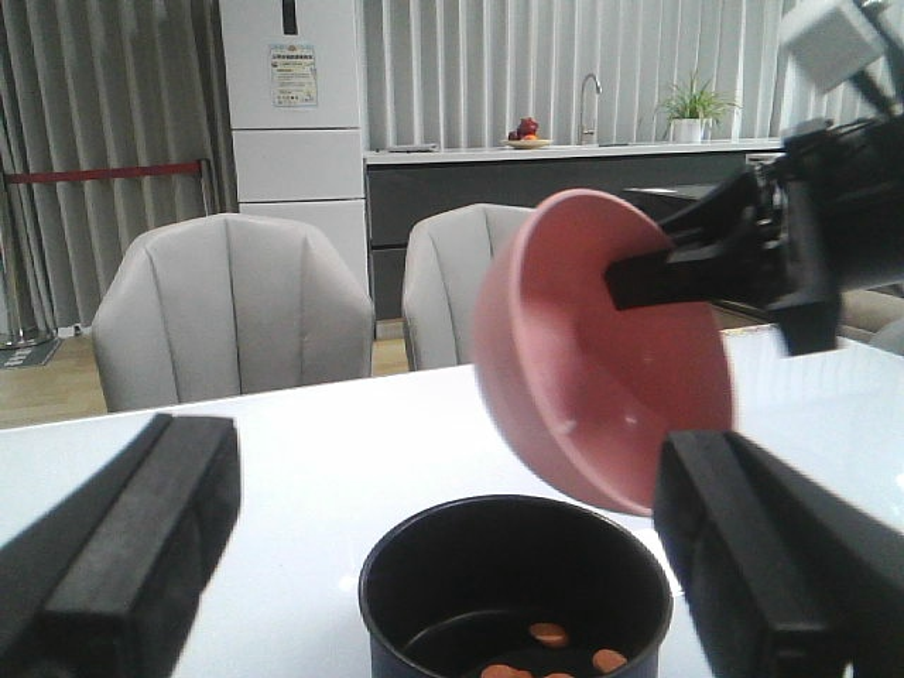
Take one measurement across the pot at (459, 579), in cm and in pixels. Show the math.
Physical size ≈ 16.3 cm
Opposite edges: (359, 586), (667, 586)
Apparent size = 667 − 359 = 308 px
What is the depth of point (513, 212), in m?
1.488
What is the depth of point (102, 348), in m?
1.139
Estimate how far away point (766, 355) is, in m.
0.987
